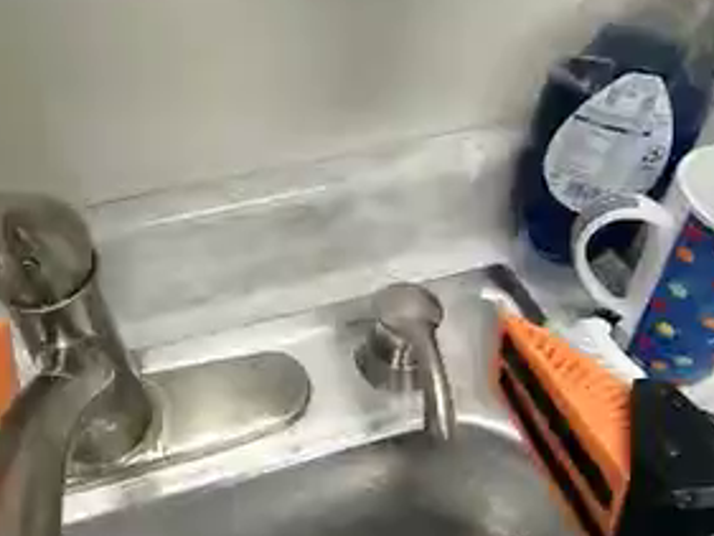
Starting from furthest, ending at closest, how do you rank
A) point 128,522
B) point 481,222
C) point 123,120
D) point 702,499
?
point 481,222, point 128,522, point 123,120, point 702,499

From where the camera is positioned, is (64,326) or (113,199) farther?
(113,199)

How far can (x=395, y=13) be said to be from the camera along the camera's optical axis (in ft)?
1.155

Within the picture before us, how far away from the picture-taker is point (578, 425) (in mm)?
148

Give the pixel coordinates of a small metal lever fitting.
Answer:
(407, 351)

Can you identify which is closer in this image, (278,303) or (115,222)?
(115,222)

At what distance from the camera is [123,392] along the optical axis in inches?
12.72

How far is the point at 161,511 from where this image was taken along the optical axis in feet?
1.221

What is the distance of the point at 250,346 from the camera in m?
0.429

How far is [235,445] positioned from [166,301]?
0.111 metres

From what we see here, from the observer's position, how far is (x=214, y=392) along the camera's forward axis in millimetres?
398

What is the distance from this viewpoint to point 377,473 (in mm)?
430

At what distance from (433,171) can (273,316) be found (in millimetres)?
155

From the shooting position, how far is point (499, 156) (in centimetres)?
45.6

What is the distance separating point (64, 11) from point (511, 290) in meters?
0.368

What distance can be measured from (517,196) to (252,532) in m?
0.301

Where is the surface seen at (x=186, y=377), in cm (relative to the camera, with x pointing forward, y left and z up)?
(40.1, 11.3, -7.2)

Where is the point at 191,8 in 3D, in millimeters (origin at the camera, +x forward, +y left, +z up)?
(297, 86, 137)
